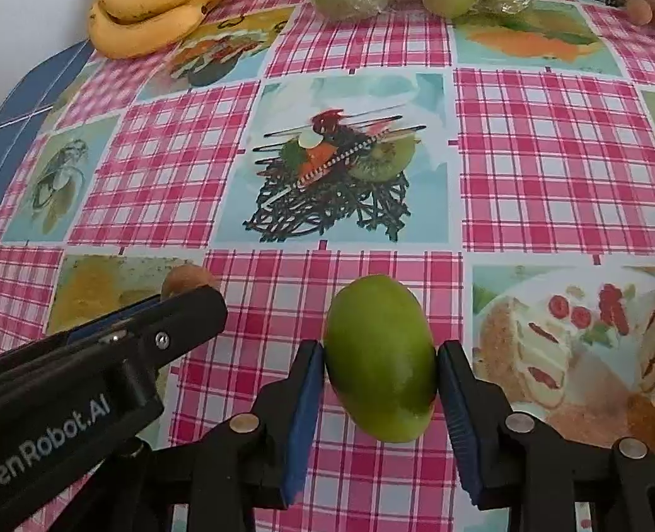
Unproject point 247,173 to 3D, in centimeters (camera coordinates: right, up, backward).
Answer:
(-4.4, 4.9, -20.0)

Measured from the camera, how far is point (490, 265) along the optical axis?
0.147 metres

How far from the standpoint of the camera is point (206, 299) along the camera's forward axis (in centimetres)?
13.0

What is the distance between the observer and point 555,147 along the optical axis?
0.162 metres

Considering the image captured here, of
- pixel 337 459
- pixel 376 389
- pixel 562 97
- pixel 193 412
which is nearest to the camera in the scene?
pixel 376 389

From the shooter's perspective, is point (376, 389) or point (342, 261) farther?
point (342, 261)

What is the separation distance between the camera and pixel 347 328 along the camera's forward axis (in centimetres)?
11.1

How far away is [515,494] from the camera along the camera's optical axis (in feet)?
0.195

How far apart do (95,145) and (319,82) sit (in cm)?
18.5

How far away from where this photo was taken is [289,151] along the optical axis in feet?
0.655

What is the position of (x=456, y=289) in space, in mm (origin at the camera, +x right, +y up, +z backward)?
(51, -10, -147)

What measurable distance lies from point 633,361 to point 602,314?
0.080 ft

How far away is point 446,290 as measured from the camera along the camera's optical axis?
148 mm

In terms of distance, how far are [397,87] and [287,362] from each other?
15.8 cm

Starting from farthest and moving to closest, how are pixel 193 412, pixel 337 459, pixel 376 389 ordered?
pixel 193 412 > pixel 337 459 > pixel 376 389

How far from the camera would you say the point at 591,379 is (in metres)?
0.118

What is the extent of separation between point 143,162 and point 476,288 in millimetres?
214

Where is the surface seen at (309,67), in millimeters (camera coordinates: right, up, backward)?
(-15, 127, -226)

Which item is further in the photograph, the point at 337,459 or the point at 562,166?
the point at 562,166

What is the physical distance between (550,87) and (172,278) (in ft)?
0.716

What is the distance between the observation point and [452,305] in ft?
0.476

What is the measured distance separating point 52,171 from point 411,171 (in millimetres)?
297

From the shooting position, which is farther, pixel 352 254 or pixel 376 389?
pixel 352 254
